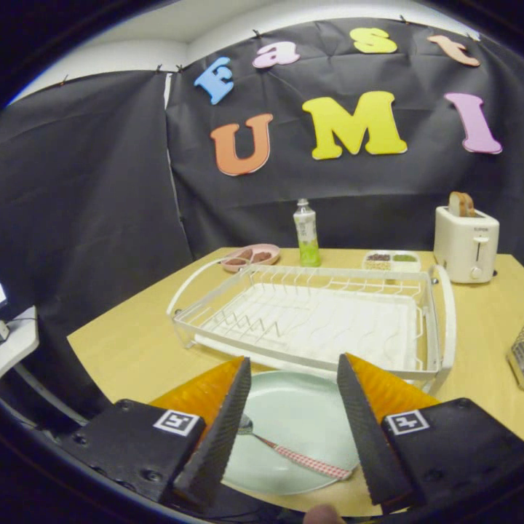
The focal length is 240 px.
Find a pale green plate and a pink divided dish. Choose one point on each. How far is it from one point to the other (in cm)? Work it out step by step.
Pale green plate: pixel (298, 429), depth ≈ 19.1 cm
Pink divided dish: pixel (252, 257), depth ≈ 79.8 cm
Offset in the image plane ≈ 28.4 cm
Depth offset = 79.8 − 19.1 = 60.7 cm
Straight-line distance = √(offset in the image plane² + depth offset²) = √(28.4² + 60.7²) = 67.0 cm
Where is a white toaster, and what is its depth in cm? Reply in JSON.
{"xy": [466, 244], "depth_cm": 41.4}
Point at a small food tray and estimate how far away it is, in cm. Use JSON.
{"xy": [391, 260], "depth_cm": 66.0}
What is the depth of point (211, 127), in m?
0.831
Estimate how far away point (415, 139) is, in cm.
62.0
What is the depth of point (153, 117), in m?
0.726
